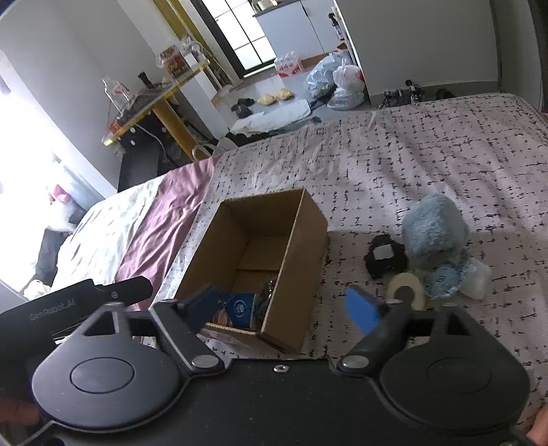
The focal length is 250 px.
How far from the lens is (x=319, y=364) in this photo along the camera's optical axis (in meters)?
0.057

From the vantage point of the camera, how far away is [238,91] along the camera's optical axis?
2645 mm

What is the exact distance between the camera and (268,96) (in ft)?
6.475

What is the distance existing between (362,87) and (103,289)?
1.588 metres

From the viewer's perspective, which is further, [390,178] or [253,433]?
[390,178]

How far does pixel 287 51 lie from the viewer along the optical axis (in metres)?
2.179

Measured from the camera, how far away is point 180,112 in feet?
4.805

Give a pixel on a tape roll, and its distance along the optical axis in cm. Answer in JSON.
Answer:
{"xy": [408, 290], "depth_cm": 25.4}

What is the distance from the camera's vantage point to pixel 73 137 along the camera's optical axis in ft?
3.686

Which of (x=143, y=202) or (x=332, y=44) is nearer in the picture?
(x=143, y=202)

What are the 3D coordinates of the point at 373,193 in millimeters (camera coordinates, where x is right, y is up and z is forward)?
(153, 55, 407)

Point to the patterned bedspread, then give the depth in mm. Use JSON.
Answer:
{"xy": [428, 154], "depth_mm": 400}

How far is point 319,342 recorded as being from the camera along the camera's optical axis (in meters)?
0.290

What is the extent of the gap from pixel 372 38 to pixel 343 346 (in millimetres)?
1438

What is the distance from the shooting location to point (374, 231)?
13.97 inches

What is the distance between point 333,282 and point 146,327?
28.5cm

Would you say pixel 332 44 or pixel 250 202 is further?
pixel 332 44

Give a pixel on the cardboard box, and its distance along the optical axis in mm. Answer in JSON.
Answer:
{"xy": [310, 220], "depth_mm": 323}

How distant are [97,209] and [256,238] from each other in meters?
1.071

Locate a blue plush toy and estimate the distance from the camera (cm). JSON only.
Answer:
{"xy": [433, 230], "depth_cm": 23.7}

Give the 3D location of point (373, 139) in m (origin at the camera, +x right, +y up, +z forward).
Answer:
(0.192, 0.181, 0.485)
